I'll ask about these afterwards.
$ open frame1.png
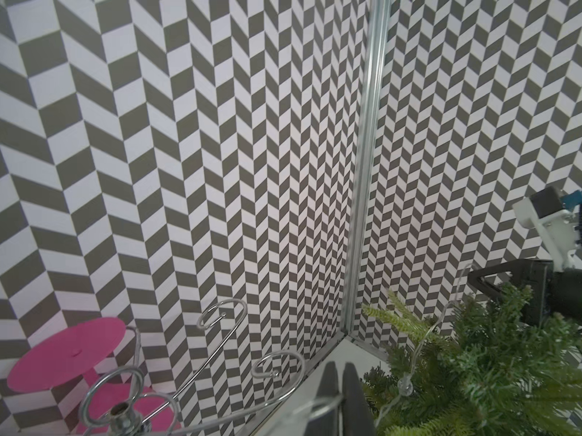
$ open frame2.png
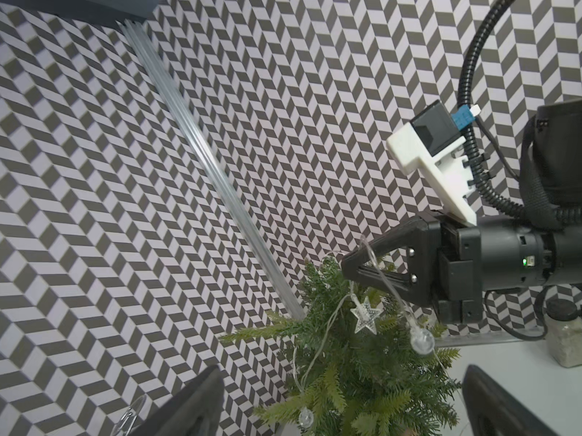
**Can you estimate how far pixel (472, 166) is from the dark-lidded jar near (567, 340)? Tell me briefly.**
Around 17.0 in, point to point.

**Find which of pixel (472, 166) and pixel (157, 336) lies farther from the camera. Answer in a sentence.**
Pixel (157, 336), it's more distant.

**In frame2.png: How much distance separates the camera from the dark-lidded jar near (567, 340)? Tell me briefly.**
Close to 13.7 in.

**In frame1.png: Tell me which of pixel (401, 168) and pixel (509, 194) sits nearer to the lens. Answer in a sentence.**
That would be pixel (509, 194).

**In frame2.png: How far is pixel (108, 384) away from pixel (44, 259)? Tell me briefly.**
8.1 in or so.

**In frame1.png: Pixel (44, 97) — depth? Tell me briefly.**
Maybe 8.7 in.

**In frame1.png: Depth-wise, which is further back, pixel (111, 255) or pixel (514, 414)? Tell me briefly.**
Probably pixel (111, 255).

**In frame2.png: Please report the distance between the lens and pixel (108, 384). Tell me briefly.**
Close to 16.4 in.

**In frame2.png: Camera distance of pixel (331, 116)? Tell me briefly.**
Estimated at 20.6 in.

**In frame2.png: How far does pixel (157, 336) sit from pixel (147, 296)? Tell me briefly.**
Just about 2.9 in.

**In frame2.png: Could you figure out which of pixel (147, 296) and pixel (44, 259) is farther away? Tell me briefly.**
Pixel (147, 296), I'd say.

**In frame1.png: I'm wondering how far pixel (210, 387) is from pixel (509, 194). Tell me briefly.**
Just about 24.6 in.

